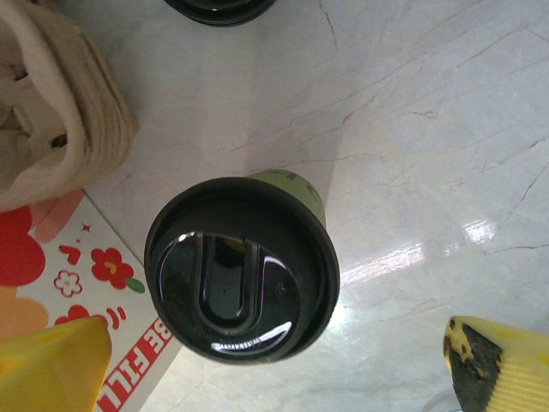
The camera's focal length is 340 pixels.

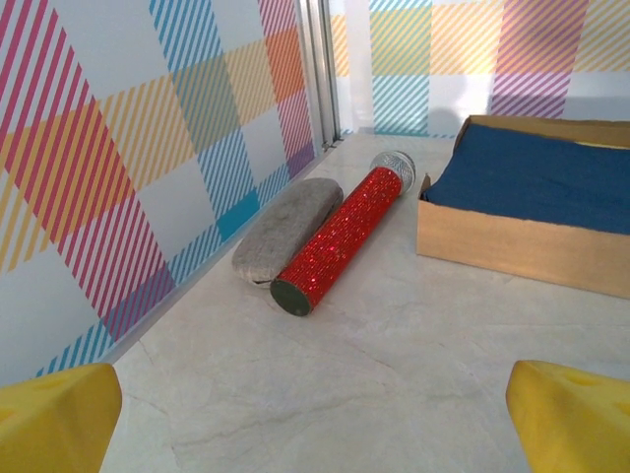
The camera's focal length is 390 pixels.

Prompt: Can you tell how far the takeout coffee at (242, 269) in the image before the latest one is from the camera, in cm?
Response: 13.0

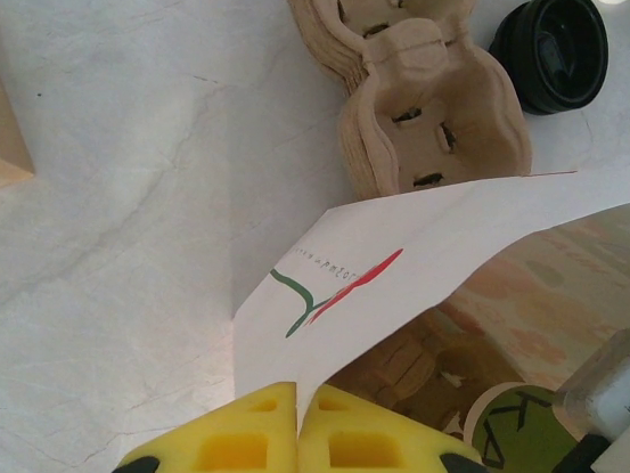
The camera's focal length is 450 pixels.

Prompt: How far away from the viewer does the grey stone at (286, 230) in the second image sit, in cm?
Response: 35.0

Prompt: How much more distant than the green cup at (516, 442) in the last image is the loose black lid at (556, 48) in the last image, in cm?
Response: 14.5

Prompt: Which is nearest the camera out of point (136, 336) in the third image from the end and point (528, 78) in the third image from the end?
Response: point (528, 78) in the third image from the end

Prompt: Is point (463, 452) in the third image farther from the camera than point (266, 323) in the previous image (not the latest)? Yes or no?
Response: No.

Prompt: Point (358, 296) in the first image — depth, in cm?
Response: 25.7

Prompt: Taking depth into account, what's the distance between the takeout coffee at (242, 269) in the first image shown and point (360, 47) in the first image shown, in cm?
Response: 16.2

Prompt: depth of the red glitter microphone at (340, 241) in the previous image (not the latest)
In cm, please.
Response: 32.9

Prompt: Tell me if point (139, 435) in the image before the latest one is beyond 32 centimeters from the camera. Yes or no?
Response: No.

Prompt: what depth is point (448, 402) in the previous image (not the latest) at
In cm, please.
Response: 23.4

